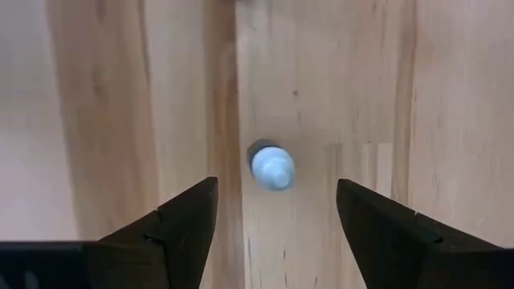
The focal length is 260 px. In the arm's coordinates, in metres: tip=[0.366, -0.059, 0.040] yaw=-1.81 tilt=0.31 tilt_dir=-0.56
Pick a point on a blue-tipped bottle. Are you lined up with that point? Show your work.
Blue-tipped bottle: at (270, 160)
Going straight down, the gripper lands at: (283, 192)
Gap right in the picture ≈ -0.005 m
Gap up in the picture ≈ 0.014 m
Picture right, in the arm's axes = (cos(yaw), sin(yaw)) = (cos(-1.81), sin(-1.81)) = (-0.237, -0.972)
Picture up, in the arm's axes = (-sin(yaw), cos(yaw)) = (0.972, -0.237)
Move = gap right × picture right + gap up × picture up = -0.005 × (-0.237, -0.972) + 0.014 × (0.972, -0.237) = (0.015, 0.002) m
Target = tip + move = (0.366, -0.059) + (0.015, 0.002) = (0.381, -0.057) m
Length of the move = √(0.015² + 0.002²) = 0.015 m
Lined up (within 0.02 m)? 0.015 < 0.02, so yes
